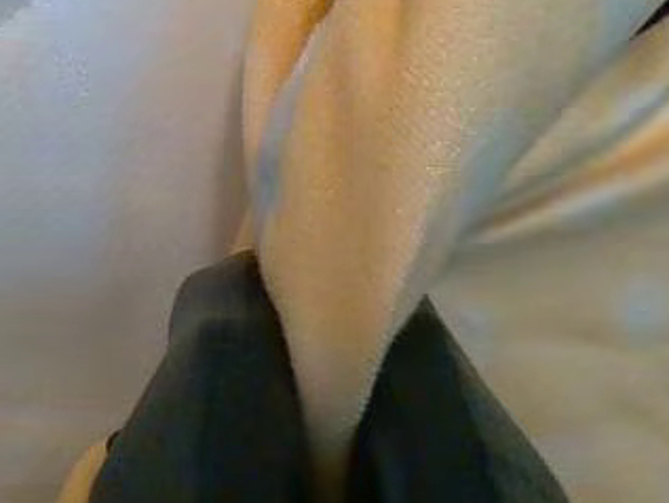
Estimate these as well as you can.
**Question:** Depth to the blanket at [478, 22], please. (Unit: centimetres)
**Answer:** 7.2 cm

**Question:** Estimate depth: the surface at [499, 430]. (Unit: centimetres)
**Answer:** 6.6 cm

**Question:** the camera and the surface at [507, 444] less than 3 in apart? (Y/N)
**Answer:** Y

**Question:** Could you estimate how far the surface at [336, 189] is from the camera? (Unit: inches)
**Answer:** 2.8 in

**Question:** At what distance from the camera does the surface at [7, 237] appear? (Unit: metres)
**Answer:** 0.100 m

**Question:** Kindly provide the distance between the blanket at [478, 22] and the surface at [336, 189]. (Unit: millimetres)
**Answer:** 18 mm

